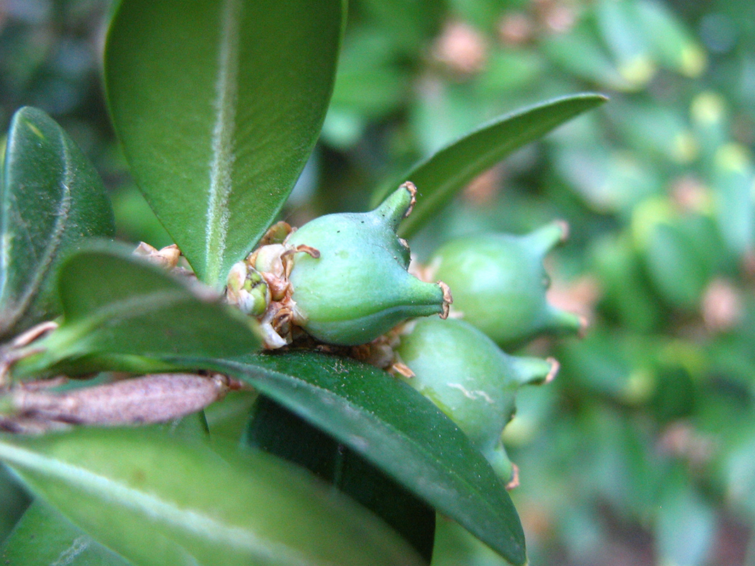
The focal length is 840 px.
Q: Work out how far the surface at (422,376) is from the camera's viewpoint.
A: roughly 50 millimetres
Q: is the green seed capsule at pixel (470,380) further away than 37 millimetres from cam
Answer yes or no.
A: yes
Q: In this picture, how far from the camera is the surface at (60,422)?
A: roughly 42 millimetres
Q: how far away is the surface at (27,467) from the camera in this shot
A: roughly 40 millimetres
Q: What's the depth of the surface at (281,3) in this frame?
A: roughly 44 millimetres
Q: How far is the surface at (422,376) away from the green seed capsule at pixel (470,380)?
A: roughly 3 millimetres
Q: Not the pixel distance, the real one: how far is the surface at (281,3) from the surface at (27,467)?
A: roughly 26 millimetres
